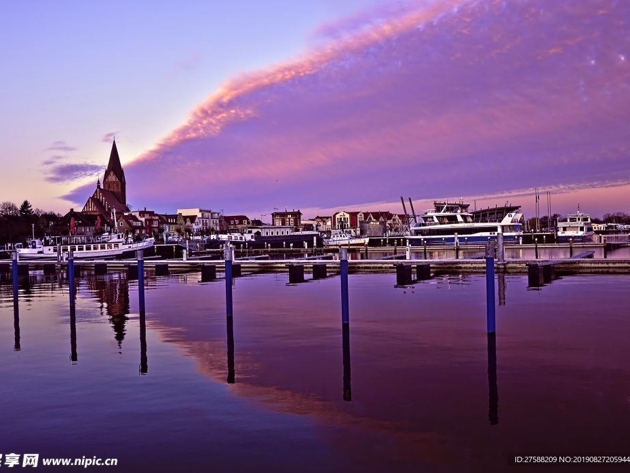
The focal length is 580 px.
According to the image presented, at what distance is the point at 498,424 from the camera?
9225 millimetres

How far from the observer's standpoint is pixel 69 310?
998 inches

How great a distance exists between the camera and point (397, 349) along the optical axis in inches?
589

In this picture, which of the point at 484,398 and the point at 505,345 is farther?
the point at 505,345

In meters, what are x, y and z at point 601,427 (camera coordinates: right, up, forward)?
(4.49, -2.99, 8.98)

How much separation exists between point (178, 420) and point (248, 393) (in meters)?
1.87

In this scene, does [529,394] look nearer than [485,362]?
Yes

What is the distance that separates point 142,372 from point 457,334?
9000 millimetres

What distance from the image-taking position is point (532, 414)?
966cm

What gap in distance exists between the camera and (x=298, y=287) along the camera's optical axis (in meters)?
33.8

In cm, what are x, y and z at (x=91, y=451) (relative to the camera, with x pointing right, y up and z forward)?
(-330, -318, 855)

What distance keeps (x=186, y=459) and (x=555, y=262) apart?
32884 mm

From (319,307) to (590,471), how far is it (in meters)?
16.9

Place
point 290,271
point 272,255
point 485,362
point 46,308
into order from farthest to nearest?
1. point 272,255
2. point 290,271
3. point 46,308
4. point 485,362

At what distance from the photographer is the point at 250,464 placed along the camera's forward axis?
313 inches

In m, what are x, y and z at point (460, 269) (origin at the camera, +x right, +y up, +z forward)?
(10.21, -2.30, 40.36)

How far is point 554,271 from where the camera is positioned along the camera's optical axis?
35.3m

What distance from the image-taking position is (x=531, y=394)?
10.7 metres

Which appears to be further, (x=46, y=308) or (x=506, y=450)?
(x=46, y=308)

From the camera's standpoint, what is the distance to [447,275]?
38.6 m

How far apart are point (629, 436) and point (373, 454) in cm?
393

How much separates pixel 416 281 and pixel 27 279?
3310 centimetres

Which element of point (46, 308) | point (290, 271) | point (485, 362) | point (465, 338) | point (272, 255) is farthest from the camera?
point (272, 255)
